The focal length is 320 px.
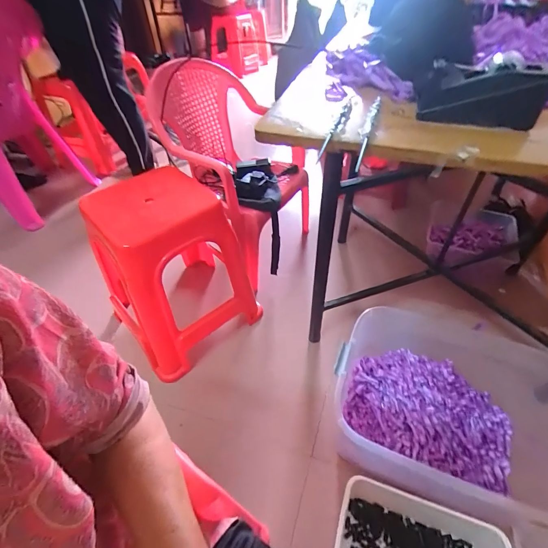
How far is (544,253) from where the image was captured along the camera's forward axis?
3.599 feet

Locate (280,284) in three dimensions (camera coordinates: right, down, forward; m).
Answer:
(0.023, 0.038, 1.161)

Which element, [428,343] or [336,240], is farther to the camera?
[336,240]

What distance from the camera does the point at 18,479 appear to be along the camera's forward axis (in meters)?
0.188

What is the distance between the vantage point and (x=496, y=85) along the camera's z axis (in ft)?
1.369

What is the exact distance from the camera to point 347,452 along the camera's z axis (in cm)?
81.3

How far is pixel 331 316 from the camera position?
3.756 ft

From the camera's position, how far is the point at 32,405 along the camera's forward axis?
213mm

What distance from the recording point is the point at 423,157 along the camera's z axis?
404mm

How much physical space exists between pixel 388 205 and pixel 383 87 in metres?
0.968

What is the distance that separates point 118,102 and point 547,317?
1.925 meters

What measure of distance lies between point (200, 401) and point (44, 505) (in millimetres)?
782

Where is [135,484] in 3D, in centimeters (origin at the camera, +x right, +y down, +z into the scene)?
(-12.5, 19.1, 28.9)

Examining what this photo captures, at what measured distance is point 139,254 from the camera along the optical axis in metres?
0.740

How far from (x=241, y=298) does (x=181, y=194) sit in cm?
34.8

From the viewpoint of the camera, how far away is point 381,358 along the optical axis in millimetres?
891

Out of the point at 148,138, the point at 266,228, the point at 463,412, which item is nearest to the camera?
the point at 463,412

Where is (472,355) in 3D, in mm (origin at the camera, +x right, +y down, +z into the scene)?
(630, 257, 1008)

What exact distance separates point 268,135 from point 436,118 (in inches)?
9.48

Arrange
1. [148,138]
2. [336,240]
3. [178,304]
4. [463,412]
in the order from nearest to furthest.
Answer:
[463,412], [178,304], [336,240], [148,138]

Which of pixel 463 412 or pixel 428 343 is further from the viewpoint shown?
pixel 428 343

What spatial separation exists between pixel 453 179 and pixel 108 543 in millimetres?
1469

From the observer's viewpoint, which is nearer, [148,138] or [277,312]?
[277,312]
